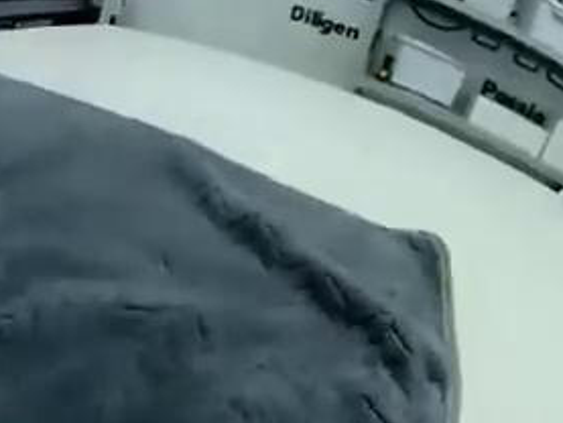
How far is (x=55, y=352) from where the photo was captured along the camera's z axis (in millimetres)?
156

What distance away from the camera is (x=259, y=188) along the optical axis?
1.163ft

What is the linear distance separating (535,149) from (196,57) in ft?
6.49

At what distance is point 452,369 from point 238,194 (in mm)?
191

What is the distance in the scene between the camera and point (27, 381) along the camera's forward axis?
13.8cm

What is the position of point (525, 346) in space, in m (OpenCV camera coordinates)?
(0.191, 0.098, 0.282)

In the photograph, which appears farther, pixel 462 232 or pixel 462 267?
pixel 462 232

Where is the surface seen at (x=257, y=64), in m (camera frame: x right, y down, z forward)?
(-0.058, -0.387, 1.079)

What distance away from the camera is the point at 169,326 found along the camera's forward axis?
7.53 inches

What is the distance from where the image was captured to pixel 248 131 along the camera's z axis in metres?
0.51

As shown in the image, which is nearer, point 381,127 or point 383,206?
point 383,206

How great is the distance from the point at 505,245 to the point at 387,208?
17.0 centimetres

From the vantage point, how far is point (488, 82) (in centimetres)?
242.3

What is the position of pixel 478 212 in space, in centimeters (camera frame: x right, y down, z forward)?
(26.2, -0.4, 53.0)

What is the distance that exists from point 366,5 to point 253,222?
8.594ft

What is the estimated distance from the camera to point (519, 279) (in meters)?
0.39

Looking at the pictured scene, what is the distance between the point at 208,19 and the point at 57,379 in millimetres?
2928

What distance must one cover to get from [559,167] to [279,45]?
1889 millimetres

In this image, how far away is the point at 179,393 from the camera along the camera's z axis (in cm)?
15.9

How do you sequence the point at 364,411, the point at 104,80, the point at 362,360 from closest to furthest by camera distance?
the point at 364,411, the point at 362,360, the point at 104,80

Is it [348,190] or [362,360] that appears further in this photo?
[348,190]

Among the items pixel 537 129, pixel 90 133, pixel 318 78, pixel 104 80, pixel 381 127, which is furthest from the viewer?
pixel 318 78

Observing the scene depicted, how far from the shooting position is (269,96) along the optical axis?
28.71 inches
